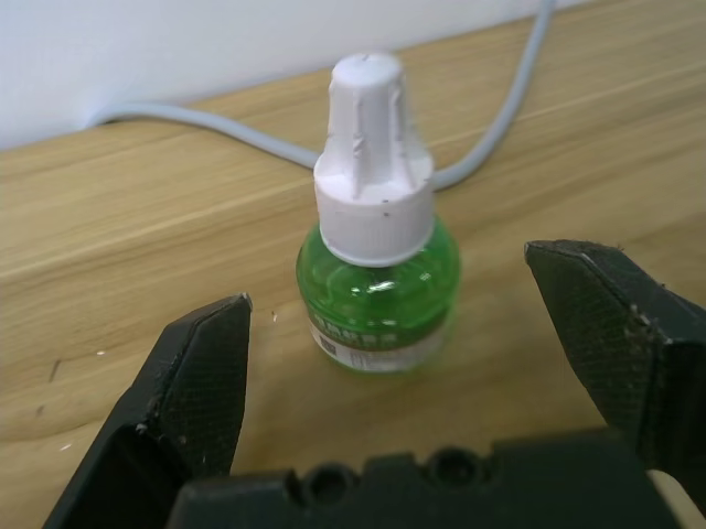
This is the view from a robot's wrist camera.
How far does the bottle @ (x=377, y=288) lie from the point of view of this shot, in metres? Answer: 0.10
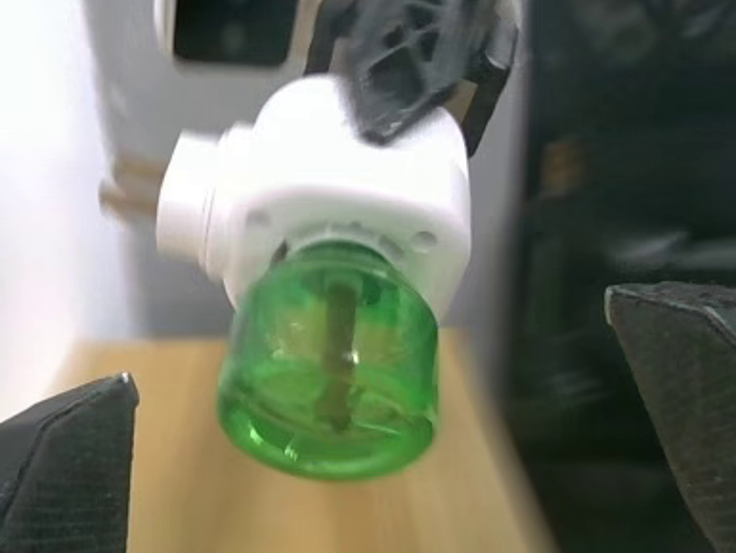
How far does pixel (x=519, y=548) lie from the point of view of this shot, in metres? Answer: 0.39
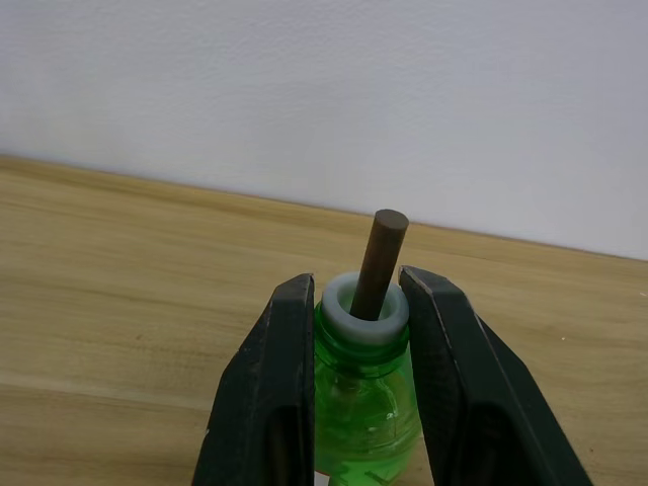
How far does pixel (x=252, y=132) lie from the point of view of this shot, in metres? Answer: 0.23
